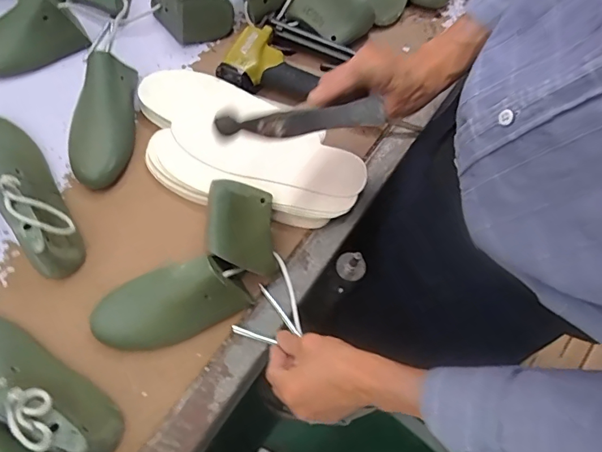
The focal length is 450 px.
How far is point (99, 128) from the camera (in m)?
0.560
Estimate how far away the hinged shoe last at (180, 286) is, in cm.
51.7
